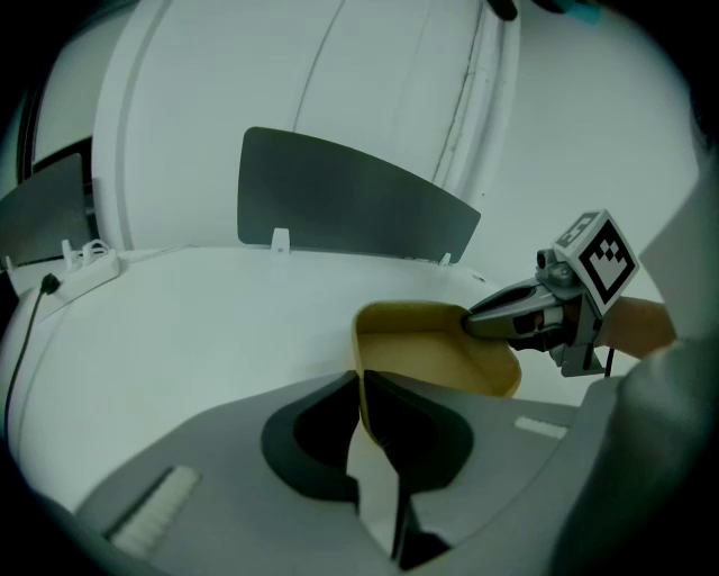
How much extra depth does the surface at 367,263 have over the surface at 404,350? No need to be exact. Write numbers in words. -> two hundred ninety-six millimetres
From the camera's point of view, is the surface at 292,271 or the surface at 419,210 farther away? -> the surface at 419,210
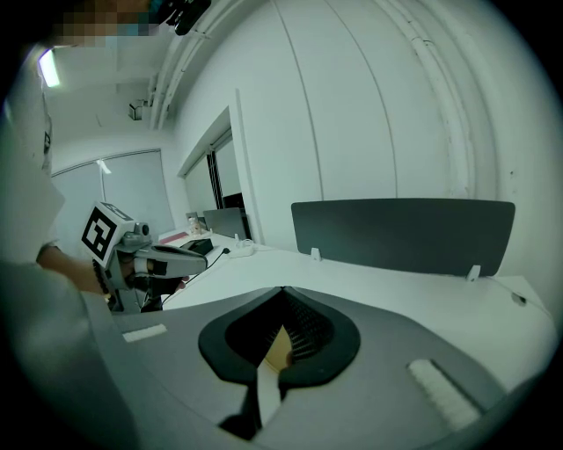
How much extra depth does the surface at 237,109 have over the surface at 392,174? No need to be exact. Write numbers in words. -> three hundred thirty-five millimetres
From the camera's point of view, is the surface at 236,181 or the surface at 193,301 farther away? -> the surface at 236,181
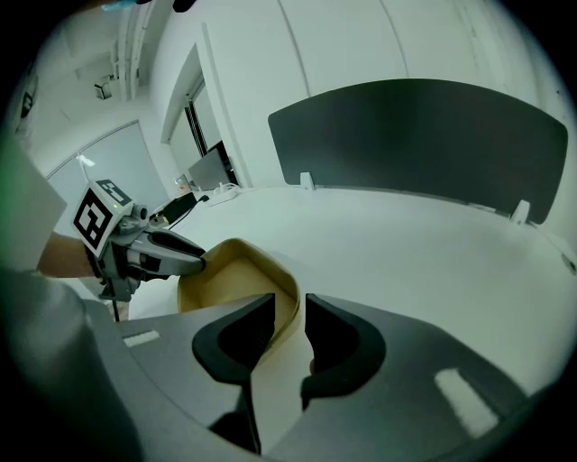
How much extra depth does the surface at 182,206 have over the surface at 315,105? No need to be exact. Write numbers in words. -> three hundred ninety-six millimetres
From the camera's point of view, is the surface at 383,207 or the surface at 262,189 farther away? -> the surface at 262,189
